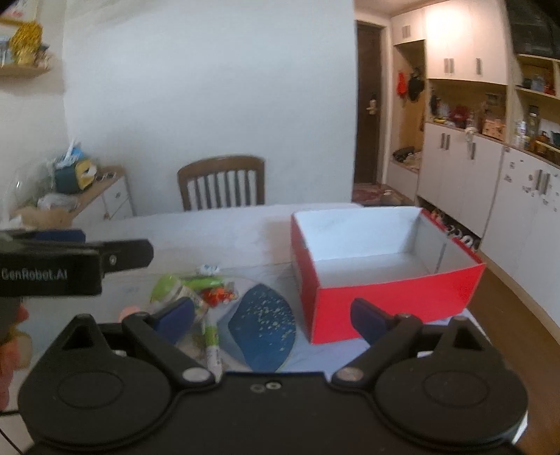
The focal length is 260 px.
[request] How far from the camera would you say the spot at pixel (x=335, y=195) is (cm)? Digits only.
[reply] 150.5
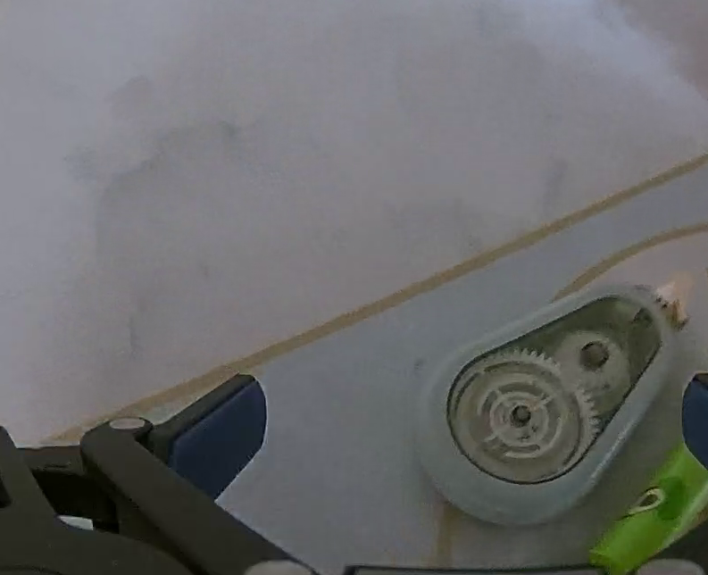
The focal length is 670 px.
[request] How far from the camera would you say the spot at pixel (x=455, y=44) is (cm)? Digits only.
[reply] 27.5
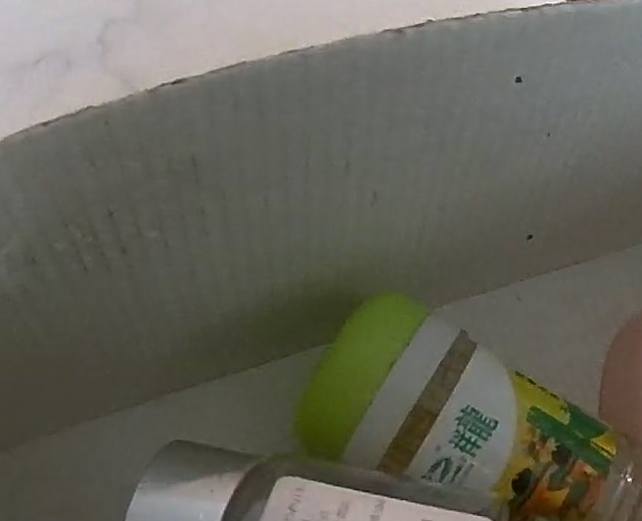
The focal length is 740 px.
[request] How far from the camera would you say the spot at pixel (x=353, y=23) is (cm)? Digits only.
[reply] 28.5
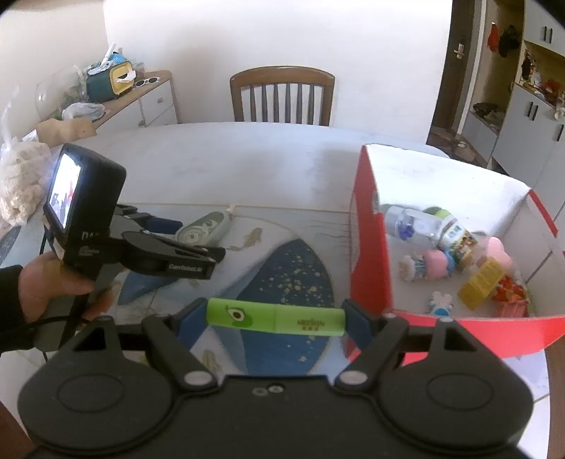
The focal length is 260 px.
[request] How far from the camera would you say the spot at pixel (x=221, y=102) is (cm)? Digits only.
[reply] 112.7
